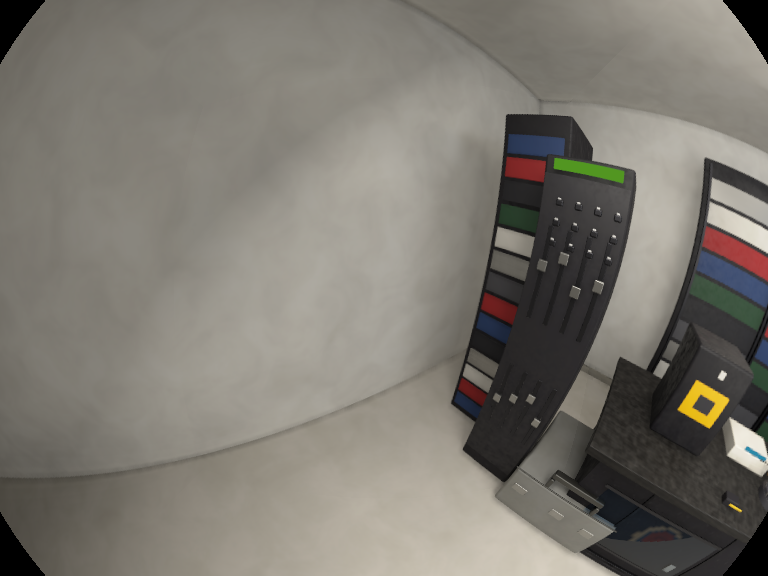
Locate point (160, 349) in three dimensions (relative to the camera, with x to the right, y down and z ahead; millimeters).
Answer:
(-1162, 320, 1027)

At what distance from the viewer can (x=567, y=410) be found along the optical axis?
1.96m

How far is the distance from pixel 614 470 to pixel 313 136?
2.20m

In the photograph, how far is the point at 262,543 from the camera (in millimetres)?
890

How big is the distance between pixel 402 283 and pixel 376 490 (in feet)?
4.73

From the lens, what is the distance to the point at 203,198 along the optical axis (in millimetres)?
969

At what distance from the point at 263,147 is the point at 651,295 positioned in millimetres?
3478

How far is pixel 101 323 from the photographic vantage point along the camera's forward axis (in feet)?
2.55

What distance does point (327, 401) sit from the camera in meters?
1.89

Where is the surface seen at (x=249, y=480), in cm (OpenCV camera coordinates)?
(-87.3, 124.9, 126.9)

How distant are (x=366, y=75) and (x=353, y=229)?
3.043 ft

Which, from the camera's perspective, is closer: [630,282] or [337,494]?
[337,494]

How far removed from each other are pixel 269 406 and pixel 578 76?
3707mm

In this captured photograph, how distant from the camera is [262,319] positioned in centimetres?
136.4

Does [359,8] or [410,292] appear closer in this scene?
[359,8]

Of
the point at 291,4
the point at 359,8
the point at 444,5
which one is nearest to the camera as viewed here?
the point at 291,4

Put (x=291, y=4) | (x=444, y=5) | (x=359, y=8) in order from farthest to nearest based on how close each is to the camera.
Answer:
(x=444, y=5) → (x=359, y=8) → (x=291, y=4)

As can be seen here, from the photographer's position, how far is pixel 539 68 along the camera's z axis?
155.5 cm

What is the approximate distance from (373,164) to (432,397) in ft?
6.27

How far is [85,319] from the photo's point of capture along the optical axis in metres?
0.71

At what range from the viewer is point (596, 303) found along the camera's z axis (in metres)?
0.87

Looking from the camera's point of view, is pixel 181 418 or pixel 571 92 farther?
pixel 571 92

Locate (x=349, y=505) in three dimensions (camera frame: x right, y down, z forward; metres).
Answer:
(-0.209, 1.316, 1.238)
